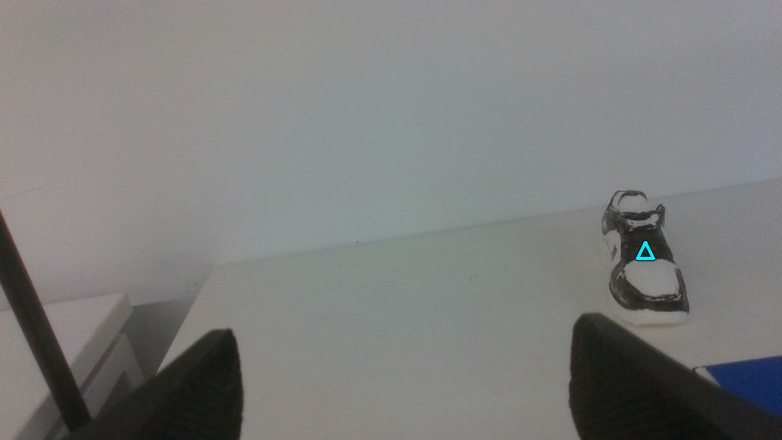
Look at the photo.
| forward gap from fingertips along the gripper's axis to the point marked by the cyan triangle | 309 millimetres. |
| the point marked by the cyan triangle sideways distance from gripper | 202 millimetres to the right. |
